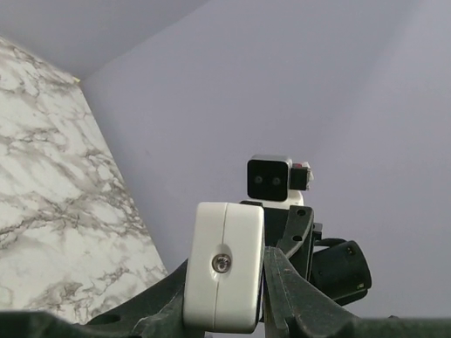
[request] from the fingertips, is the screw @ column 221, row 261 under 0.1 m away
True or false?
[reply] true
